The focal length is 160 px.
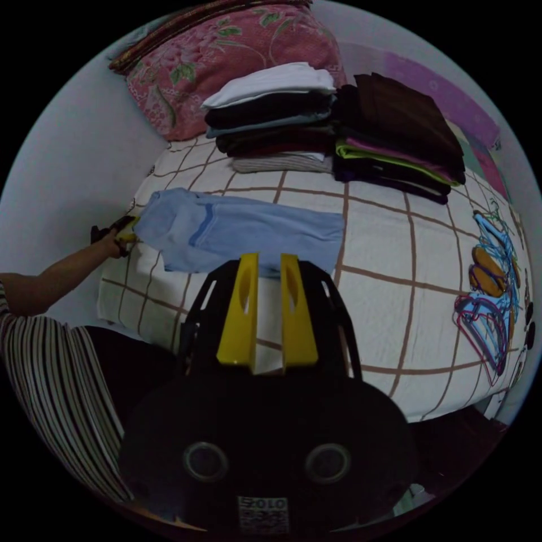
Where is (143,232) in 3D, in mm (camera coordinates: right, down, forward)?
(-592, -206, 570)

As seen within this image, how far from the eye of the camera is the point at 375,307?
1.155 ft

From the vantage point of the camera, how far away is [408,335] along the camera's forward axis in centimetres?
31.0

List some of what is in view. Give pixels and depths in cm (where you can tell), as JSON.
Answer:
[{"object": "blue jeans", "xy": [243, 228], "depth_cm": 47.0}, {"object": "pink floral blanket", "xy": [226, 51]}, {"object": "bed", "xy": [394, 271], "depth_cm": 35.5}]

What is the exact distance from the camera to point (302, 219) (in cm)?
43.6

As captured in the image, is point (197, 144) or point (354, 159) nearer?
point (354, 159)

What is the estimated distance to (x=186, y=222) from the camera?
52.0 cm

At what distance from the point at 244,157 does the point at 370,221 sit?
49.0 cm

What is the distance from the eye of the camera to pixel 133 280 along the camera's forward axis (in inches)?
22.16

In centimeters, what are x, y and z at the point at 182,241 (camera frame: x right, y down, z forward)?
(-32.0, -12.5, 50.4)

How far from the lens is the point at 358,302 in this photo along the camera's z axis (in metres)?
0.36

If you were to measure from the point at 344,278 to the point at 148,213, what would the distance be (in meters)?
0.88

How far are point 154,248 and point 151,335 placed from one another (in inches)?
13.62

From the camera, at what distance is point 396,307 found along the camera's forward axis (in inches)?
13.22

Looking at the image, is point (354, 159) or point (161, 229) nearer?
point (354, 159)

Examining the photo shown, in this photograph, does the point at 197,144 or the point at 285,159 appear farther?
the point at 197,144

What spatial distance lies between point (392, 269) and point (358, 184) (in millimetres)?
306

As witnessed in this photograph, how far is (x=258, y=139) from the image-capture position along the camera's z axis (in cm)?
39.0
